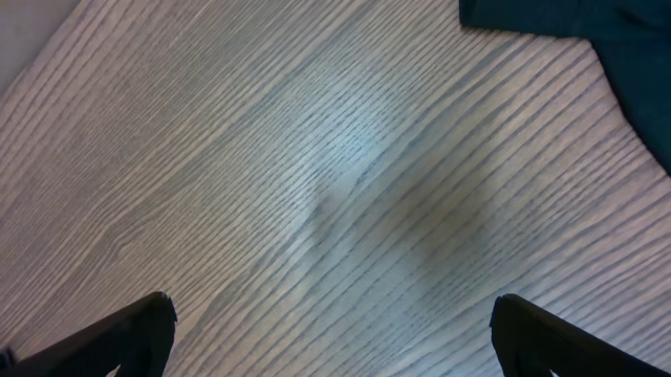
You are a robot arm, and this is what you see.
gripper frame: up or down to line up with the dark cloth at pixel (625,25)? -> up
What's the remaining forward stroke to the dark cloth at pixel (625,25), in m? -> 0.160 m
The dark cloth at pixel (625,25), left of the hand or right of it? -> right
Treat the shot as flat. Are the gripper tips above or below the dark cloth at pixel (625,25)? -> below
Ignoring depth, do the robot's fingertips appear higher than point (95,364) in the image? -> yes
